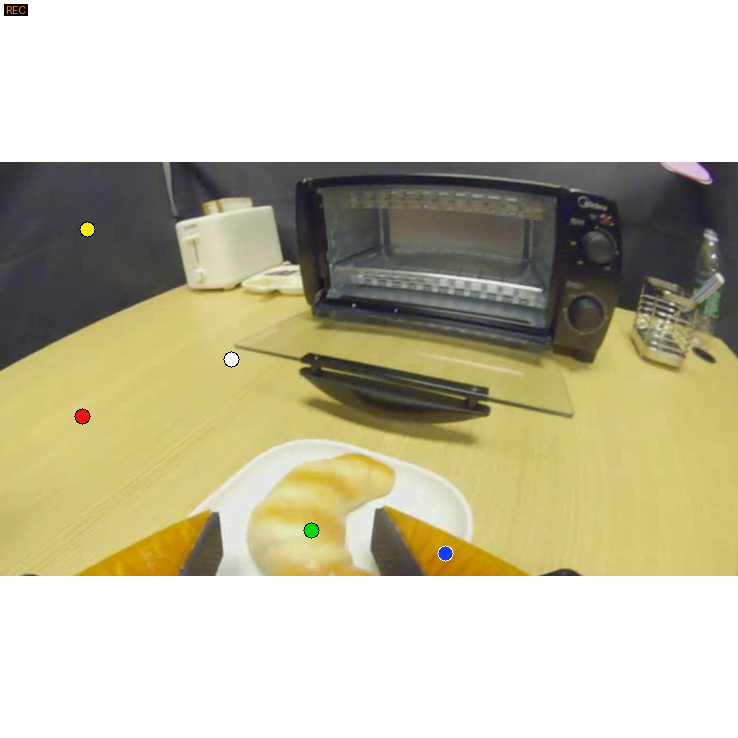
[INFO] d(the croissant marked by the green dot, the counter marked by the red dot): 31 cm
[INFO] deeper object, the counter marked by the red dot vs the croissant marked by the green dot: The counter
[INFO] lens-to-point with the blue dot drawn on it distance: 10 cm
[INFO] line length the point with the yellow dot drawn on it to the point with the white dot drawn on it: 70 cm
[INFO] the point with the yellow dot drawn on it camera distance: 61 cm
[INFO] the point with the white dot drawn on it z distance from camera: 38 cm
